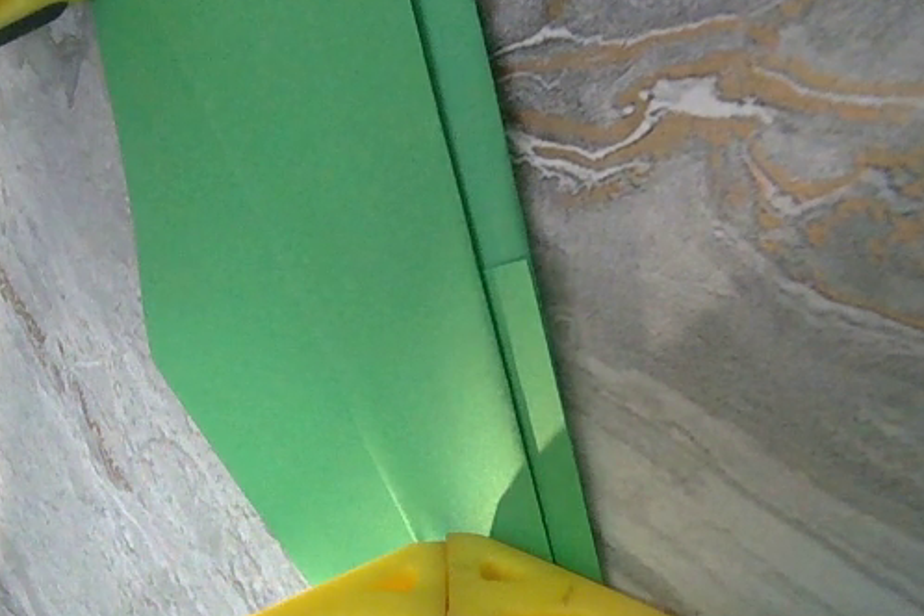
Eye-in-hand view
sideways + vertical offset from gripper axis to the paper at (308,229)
Left 0.8 inches and up 1.4 inches.

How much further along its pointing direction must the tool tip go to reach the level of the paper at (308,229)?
1.2 inches.

